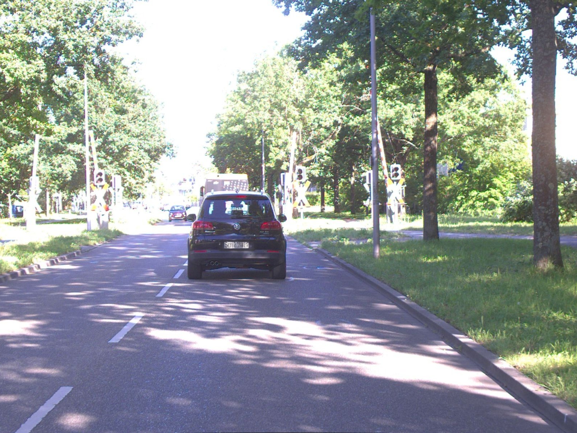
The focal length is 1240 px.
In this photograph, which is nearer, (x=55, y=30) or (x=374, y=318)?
(x=374, y=318)

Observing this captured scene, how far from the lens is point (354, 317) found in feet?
52.0

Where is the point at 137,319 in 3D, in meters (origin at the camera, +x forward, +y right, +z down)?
(15.49, -1.90, 1.28)

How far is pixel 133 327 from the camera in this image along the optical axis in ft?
47.1

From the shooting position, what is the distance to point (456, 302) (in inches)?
637

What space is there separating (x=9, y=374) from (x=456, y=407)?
416 centimetres

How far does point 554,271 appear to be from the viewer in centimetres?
1934

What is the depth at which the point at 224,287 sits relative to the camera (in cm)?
2084

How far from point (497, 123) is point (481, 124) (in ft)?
12.4

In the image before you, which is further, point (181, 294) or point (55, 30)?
point (55, 30)

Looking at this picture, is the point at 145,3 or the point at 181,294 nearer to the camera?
the point at 181,294

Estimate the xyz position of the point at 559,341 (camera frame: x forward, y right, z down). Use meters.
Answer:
(11.49, 2.51, 1.15)

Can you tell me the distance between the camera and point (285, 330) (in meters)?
14.2

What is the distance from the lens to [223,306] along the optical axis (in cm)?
1733

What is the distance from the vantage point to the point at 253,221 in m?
22.1

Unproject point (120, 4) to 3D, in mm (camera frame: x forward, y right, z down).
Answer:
(36596, -4981, -6248)

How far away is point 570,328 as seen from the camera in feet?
42.2

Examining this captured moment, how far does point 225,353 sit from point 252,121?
6092cm

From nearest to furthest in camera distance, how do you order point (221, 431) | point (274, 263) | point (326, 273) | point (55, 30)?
point (221, 431) → point (274, 263) → point (326, 273) → point (55, 30)

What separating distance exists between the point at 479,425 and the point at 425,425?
1.18 feet

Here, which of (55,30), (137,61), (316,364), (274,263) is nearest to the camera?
(316,364)

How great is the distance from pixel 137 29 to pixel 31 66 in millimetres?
3647

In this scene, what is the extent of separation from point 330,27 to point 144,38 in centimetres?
845
